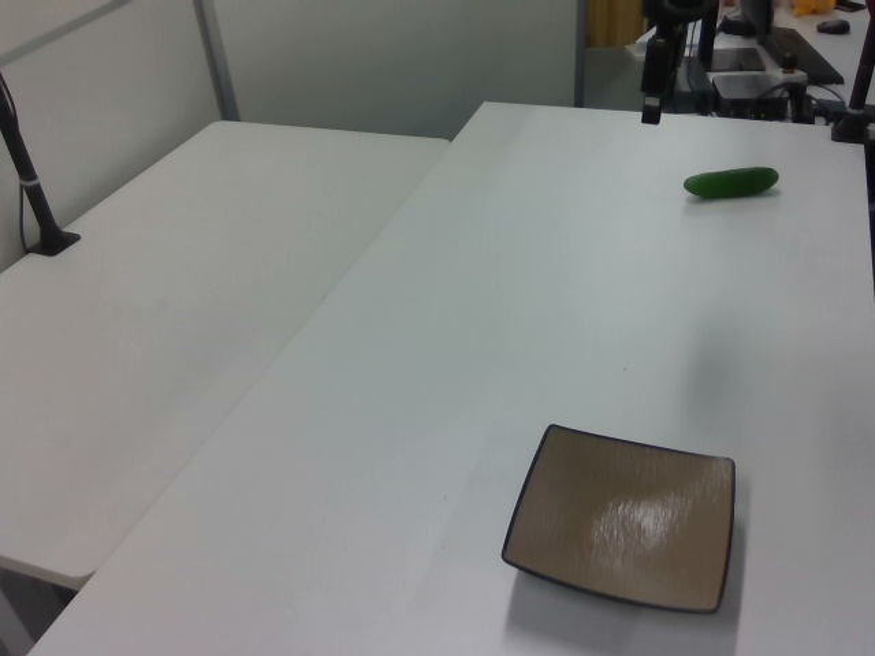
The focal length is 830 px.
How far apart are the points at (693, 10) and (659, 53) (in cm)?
6.3
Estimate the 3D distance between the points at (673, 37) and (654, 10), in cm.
3.8
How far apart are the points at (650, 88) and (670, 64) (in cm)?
4.3
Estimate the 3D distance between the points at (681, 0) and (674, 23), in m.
0.026
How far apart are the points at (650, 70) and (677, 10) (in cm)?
7.1
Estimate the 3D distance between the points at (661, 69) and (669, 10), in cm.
6.5
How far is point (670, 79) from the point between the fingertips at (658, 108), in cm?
4.9
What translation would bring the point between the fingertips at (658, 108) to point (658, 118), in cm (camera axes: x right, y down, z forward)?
-1.2, 2.3, -4.3
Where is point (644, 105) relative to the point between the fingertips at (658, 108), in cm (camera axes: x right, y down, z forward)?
-2.8, 0.9, -4.5
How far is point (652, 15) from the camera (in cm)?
95.9
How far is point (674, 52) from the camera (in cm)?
97.9
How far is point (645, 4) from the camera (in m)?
0.964
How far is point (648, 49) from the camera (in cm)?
94.8
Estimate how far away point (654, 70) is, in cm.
95.5
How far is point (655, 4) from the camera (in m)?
0.951
